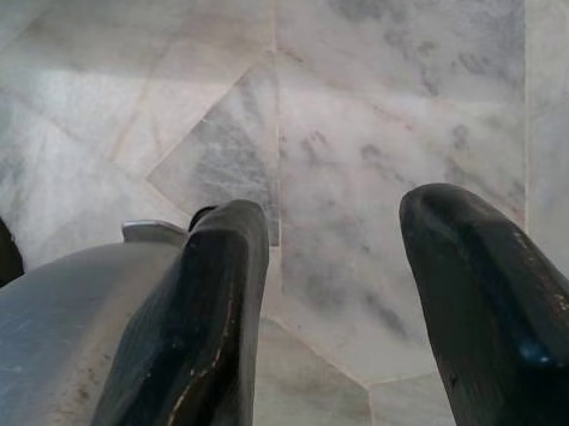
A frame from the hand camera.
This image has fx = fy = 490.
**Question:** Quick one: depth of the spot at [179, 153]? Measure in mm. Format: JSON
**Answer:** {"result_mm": 637}

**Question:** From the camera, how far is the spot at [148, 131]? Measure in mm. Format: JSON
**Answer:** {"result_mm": 632}

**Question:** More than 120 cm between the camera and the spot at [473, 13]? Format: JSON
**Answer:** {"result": false}

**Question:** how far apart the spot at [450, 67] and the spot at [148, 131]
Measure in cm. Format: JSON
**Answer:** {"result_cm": 41.3}

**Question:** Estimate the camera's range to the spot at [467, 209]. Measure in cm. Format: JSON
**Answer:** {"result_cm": 8.1}

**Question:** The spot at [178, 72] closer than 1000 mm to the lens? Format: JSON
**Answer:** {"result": true}

